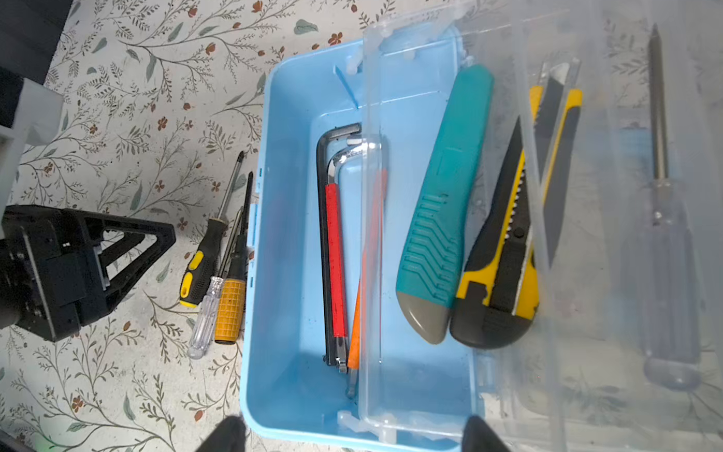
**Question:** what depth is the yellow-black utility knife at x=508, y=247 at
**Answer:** The depth is 18.1 cm.

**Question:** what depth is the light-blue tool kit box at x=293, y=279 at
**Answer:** The depth is 29.8 cm.

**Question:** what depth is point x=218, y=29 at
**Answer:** The depth is 43.7 cm.

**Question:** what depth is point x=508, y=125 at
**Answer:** The depth is 20.8 cm.

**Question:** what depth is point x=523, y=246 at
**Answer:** The depth is 18.0 cm.

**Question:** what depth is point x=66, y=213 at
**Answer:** The depth is 20.1 cm.

